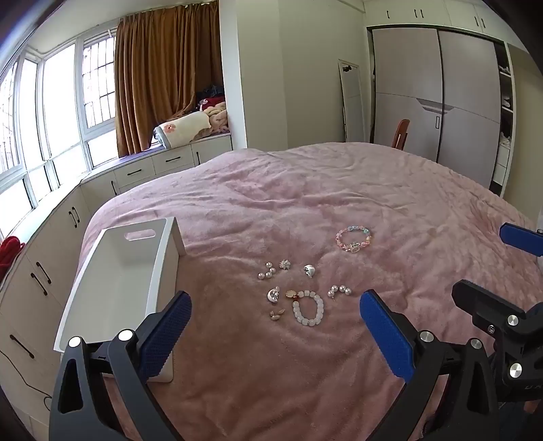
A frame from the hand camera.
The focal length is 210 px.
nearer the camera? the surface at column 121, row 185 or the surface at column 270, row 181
The surface at column 270, row 181

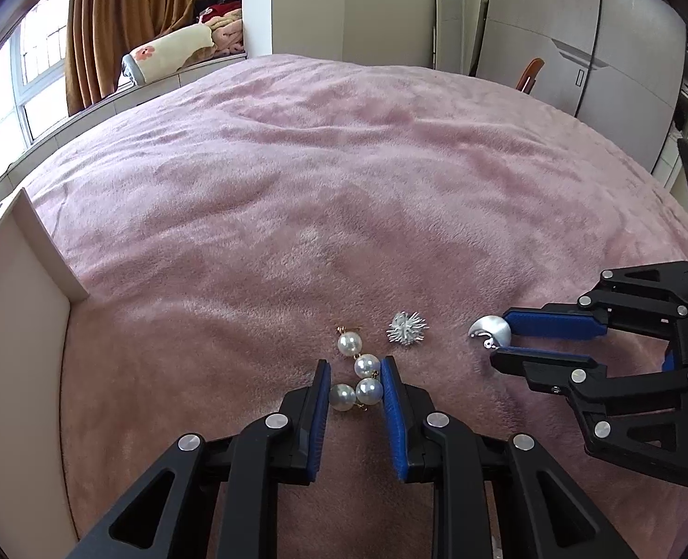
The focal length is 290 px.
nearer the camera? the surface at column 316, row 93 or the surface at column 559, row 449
The surface at column 559, row 449

